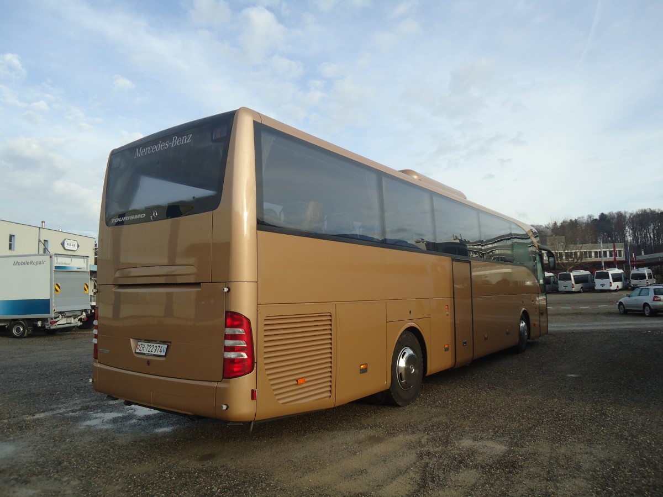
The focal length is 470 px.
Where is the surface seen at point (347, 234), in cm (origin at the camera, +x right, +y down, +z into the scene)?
(20, -17, 584)

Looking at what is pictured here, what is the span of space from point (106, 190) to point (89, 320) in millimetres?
20557

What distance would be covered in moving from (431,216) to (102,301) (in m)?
5.15

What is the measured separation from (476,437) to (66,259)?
20.3 metres

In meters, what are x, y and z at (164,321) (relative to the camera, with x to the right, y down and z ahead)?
(-1.73, 0.75, 4.89)

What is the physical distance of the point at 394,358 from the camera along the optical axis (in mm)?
6520

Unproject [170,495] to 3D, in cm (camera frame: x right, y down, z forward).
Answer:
(-132, 203, 387)

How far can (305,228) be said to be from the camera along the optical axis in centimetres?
519

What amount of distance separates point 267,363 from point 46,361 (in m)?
9.86

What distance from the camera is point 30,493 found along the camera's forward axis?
13.0ft

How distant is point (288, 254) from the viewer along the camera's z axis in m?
4.90

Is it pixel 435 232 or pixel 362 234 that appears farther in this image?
pixel 435 232

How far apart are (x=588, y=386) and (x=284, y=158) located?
6.19 metres

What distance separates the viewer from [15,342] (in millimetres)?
17531

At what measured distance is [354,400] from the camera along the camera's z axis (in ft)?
18.6

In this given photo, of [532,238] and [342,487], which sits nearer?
[342,487]

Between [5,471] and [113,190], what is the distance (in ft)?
10.5

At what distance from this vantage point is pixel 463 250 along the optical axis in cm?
901

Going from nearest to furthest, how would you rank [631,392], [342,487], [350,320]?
[342,487] → [350,320] → [631,392]

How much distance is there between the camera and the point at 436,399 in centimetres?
716

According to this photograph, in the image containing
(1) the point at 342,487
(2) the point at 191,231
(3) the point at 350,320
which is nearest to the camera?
(1) the point at 342,487

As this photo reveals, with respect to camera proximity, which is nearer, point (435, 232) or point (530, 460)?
point (530, 460)

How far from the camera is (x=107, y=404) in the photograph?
23.2 feet
